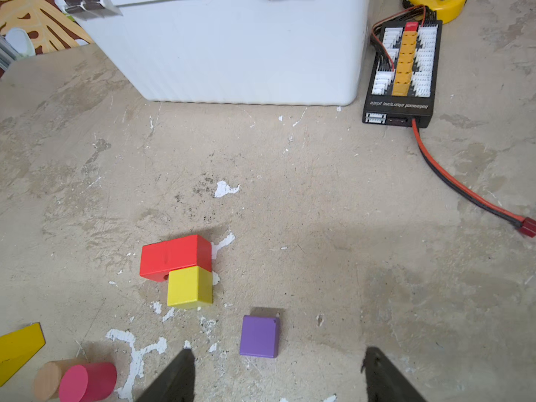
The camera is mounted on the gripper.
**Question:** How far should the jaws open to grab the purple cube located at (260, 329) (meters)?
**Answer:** The physical width of the purple cube located at (260, 329) comes out to 0.032 meters.

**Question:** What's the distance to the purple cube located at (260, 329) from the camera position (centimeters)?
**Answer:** The depth of the purple cube located at (260, 329) is 21.2 centimeters.

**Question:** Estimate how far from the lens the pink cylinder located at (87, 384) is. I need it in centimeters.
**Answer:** The range from the camera to the pink cylinder located at (87, 384) is 21.0 centimeters.

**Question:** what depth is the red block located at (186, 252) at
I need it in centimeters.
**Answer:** The camera sees the red block located at (186, 252) at a depth of 23.8 centimeters.

